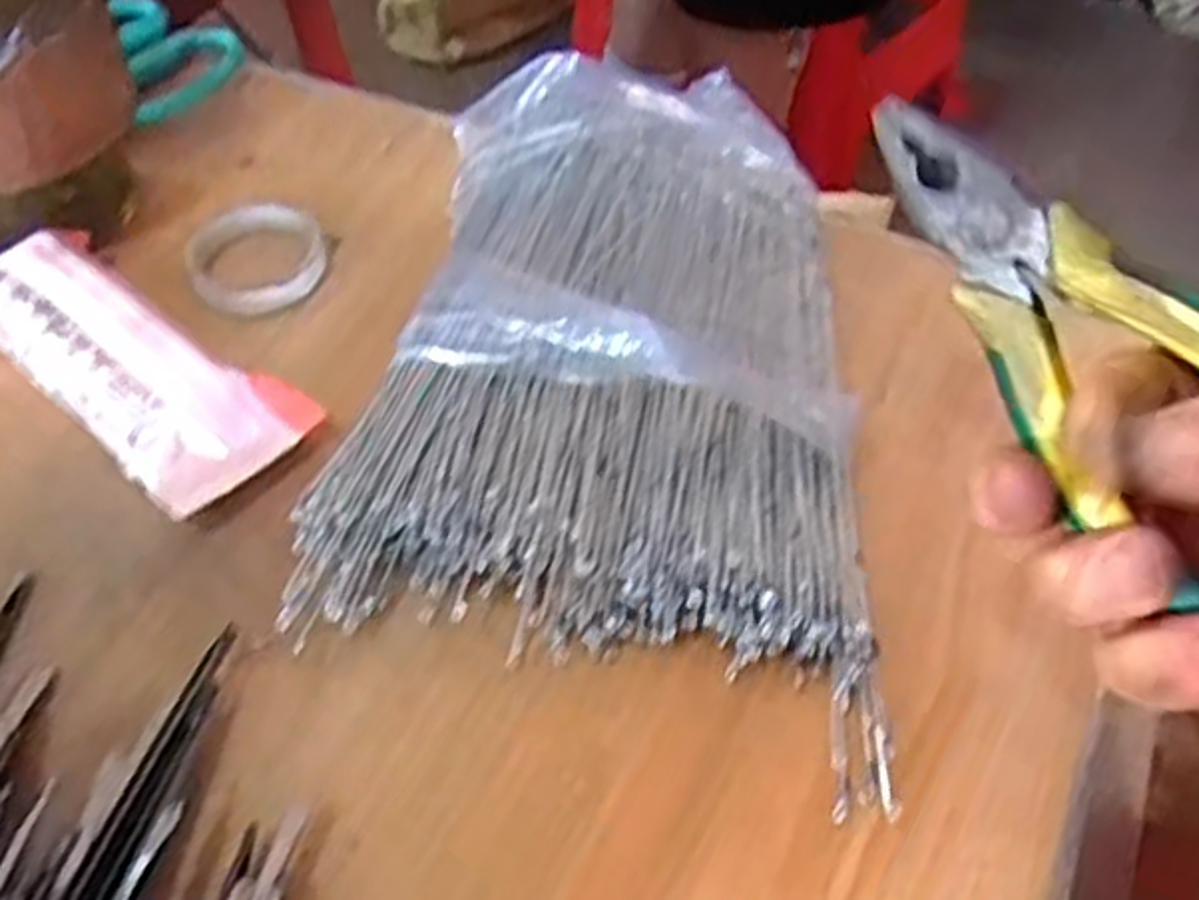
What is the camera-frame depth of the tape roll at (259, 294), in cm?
42.6
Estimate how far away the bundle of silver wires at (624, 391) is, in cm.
37.5
